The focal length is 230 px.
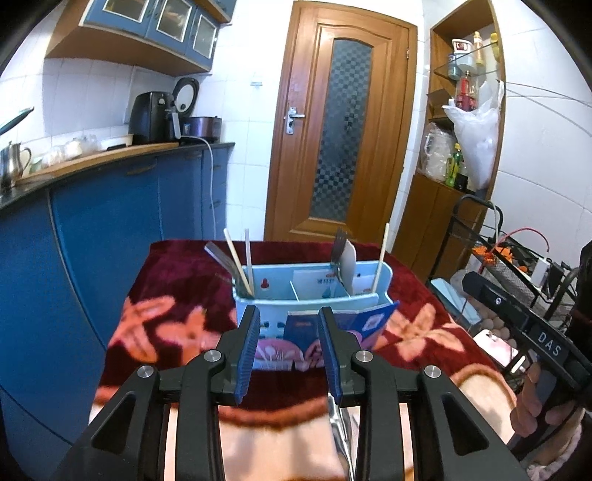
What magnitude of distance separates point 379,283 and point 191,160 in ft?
3.252

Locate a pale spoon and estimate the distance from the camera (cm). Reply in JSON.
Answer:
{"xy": [348, 265], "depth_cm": 23.4}

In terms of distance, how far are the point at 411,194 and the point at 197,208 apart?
1.234m

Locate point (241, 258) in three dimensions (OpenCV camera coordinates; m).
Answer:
(-0.102, 0.011, 0.457)

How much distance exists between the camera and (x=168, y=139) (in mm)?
906

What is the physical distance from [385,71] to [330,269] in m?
1.504

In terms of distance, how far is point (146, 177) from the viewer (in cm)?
65.0

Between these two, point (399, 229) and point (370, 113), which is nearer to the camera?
point (370, 113)

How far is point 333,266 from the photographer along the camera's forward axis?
0.265 meters

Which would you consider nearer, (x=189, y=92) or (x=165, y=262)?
(x=165, y=262)

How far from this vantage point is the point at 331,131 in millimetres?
1266

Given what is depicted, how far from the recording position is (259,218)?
1598mm

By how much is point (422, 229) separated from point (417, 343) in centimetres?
94.6

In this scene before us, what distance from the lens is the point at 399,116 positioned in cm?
115.7

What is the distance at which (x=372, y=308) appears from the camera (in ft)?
0.673

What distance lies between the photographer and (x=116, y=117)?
78.7cm

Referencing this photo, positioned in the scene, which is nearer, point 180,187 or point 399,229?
point 180,187

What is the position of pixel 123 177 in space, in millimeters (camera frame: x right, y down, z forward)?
(-513, -233, 534)

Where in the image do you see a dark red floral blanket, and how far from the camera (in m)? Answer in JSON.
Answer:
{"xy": [177, 295], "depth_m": 0.330}

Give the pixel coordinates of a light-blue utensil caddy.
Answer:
(312, 295)
